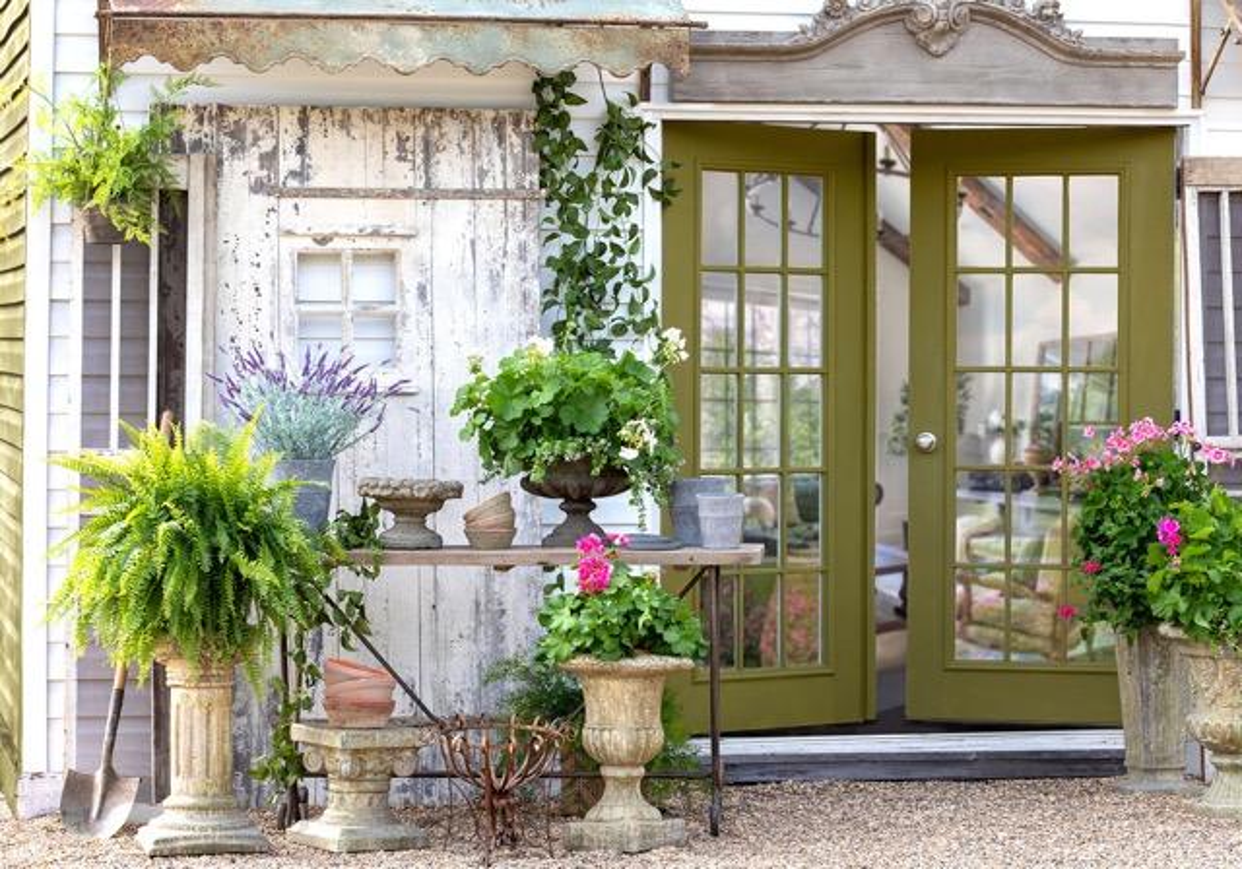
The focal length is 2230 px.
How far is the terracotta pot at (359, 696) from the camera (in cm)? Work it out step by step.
Opposite edges: (322, 689), (395, 688)
Physical size ≈ 20.7 cm
Size in the image = √((395 − 322)² + (689 − 688)²) = 73 px
Distance from the camera = focal length × physical size ÷ size in the image = 2230 × 20.7 ÷ 73 = 632.3 cm
